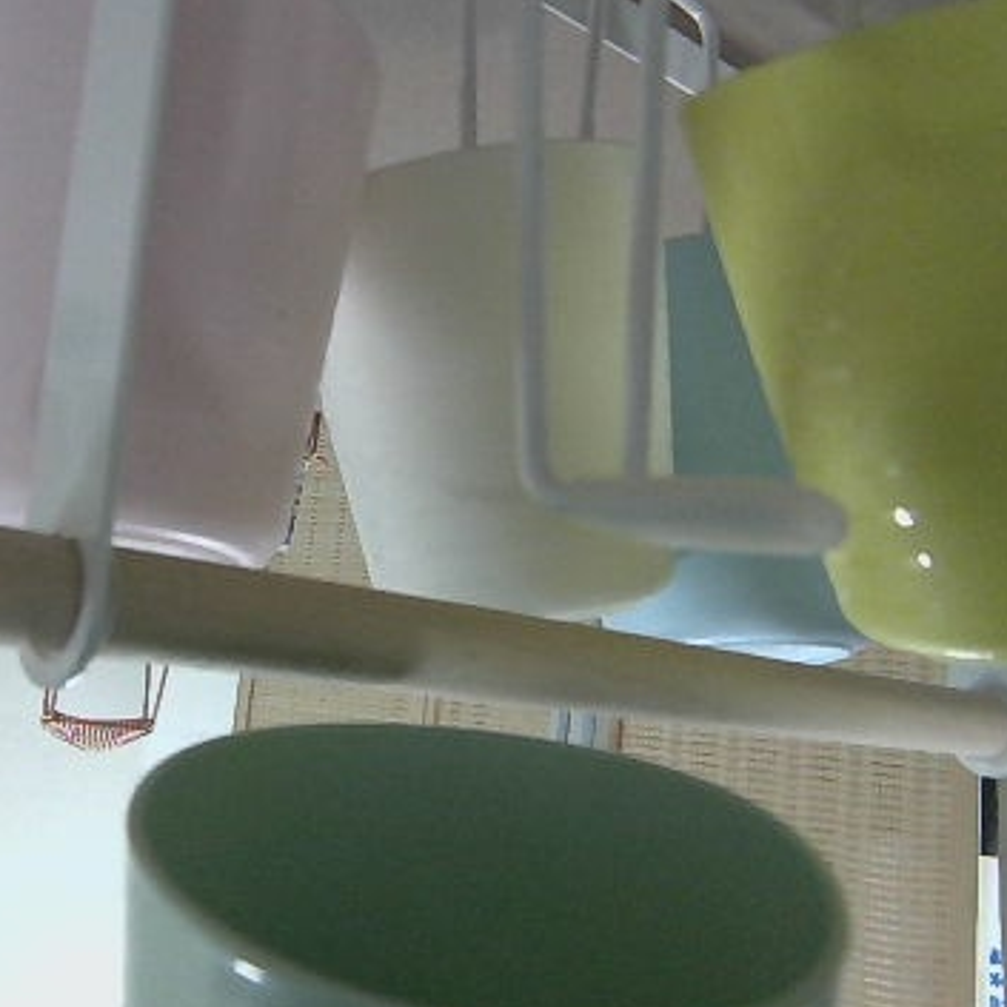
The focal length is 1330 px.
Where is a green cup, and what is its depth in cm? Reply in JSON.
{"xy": [380, 905], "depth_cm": 16.4}
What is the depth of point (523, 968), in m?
0.161
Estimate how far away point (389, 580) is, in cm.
24.4
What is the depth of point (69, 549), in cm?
14.4
